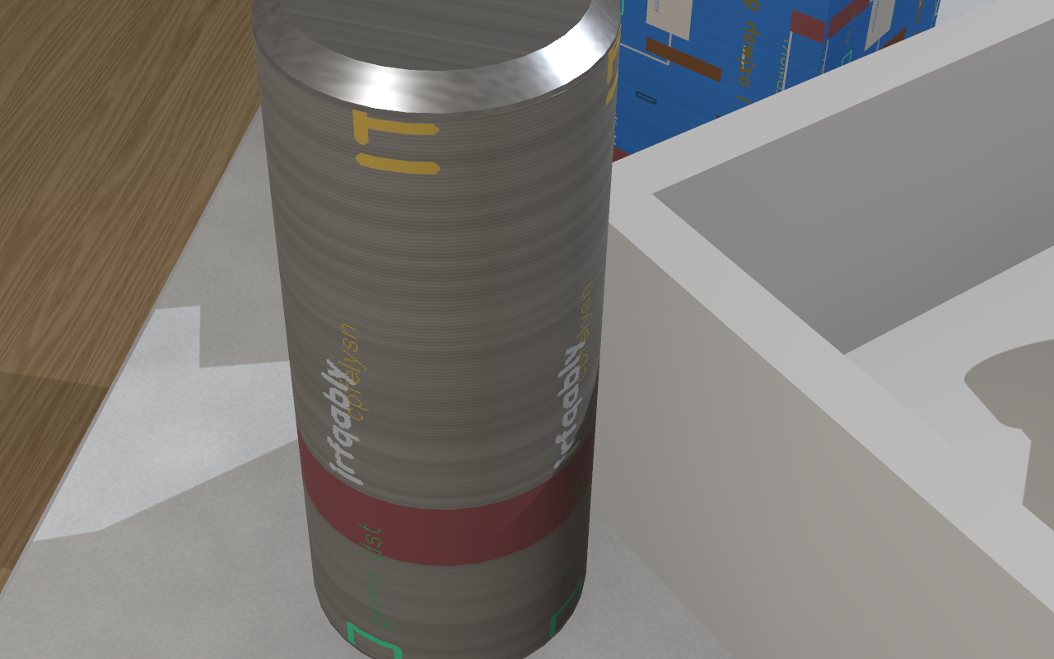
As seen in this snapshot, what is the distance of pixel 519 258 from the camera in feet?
0.797

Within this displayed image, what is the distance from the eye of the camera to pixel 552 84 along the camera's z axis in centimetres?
22.6

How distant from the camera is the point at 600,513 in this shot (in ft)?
1.119

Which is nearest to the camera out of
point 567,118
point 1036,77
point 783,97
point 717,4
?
point 567,118

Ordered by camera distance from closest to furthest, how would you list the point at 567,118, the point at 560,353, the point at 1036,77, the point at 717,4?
1. the point at 567,118
2. the point at 560,353
3. the point at 1036,77
4. the point at 717,4

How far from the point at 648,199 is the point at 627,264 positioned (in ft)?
0.043

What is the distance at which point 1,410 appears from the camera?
137.1 cm

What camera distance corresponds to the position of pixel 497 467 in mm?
271

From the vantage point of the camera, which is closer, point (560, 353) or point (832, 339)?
point (560, 353)

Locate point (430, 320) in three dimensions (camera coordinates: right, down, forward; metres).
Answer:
(-0.014, -0.001, 0.247)

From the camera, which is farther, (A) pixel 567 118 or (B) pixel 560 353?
(B) pixel 560 353

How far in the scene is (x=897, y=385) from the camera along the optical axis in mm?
367

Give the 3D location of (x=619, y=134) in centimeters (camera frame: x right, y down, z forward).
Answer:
(2.3, -4.9, 42.0)

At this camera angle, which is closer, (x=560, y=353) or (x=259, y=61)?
(x=259, y=61)

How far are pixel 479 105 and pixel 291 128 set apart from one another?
29mm

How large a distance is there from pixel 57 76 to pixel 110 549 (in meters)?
1.477

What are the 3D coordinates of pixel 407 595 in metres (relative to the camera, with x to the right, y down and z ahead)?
(-0.021, 0.047, 0.293)

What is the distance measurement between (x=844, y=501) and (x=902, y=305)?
121mm

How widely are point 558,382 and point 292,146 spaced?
0.060 meters

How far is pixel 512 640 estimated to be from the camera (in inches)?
12.01

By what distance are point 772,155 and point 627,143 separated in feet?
0.359

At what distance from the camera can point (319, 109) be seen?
0.227 metres

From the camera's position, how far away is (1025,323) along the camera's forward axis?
0.382m
